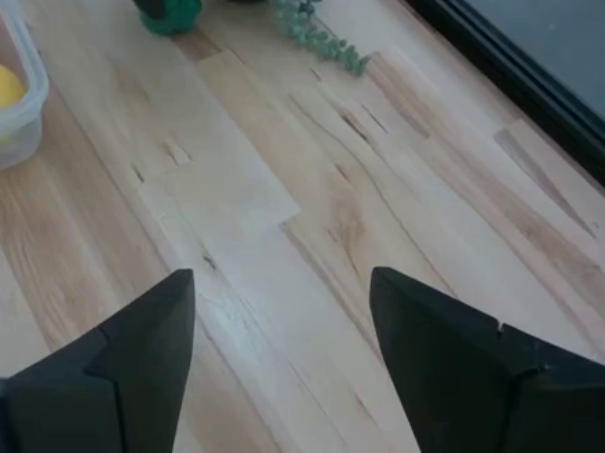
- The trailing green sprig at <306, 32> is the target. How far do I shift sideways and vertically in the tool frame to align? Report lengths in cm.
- It's 4.3 centimeters to the right and 6.2 centimeters up.
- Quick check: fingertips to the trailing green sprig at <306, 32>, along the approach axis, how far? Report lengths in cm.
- Close to 30.3 centimeters.
